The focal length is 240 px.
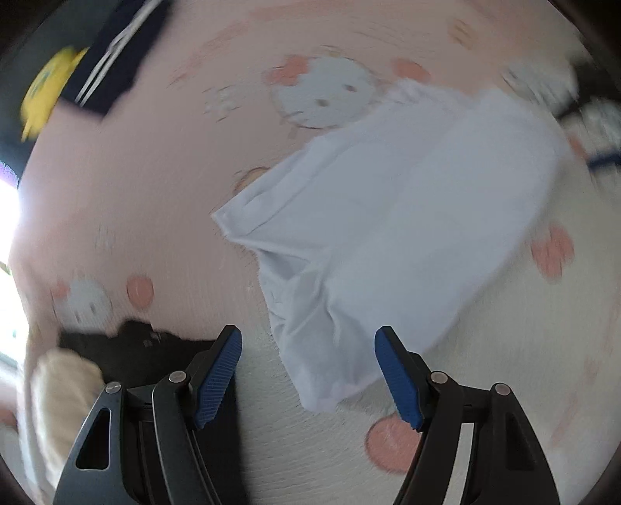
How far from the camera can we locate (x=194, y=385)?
0.06m

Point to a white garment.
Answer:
[387, 217]

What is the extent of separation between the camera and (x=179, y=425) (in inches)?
1.75

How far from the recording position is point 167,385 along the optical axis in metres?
0.06
